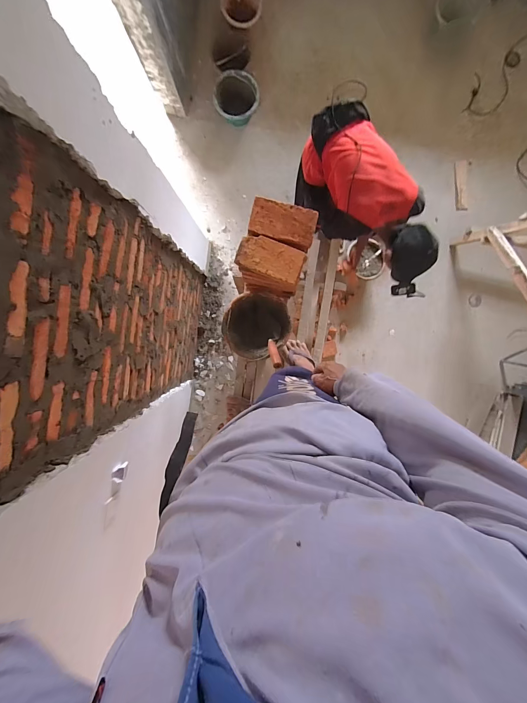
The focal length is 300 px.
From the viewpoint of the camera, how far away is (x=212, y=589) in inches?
7.52

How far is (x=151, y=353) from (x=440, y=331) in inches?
72.40

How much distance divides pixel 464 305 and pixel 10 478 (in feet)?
7.770

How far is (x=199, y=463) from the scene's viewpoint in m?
0.362

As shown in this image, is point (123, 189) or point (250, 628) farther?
point (123, 189)

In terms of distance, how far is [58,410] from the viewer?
75.1cm

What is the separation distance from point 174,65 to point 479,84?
175.1 centimetres

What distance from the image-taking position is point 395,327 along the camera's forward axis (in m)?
2.031

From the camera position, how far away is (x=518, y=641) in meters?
0.119

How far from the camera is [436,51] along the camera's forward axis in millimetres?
1724

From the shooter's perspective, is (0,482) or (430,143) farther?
(430,143)

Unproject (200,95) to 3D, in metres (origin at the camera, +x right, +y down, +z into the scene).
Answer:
(-0.395, -1.601, 1.918)

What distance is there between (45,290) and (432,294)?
208.4cm

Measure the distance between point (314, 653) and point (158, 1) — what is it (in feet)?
7.323

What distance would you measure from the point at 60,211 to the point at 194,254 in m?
1.024

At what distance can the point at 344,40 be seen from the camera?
177.6 cm

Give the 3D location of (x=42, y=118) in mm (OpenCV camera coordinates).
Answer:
(-409, -430, 567)

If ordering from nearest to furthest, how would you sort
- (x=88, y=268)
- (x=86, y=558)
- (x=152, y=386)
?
(x=88, y=268), (x=86, y=558), (x=152, y=386)

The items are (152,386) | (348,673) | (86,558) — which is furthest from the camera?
(152,386)

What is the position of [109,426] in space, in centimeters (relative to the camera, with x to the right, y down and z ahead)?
(-51.8, 25.3, 102.2)

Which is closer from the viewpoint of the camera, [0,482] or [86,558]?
[0,482]

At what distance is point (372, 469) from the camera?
30.9cm

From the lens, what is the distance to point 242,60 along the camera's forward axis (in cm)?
173.2
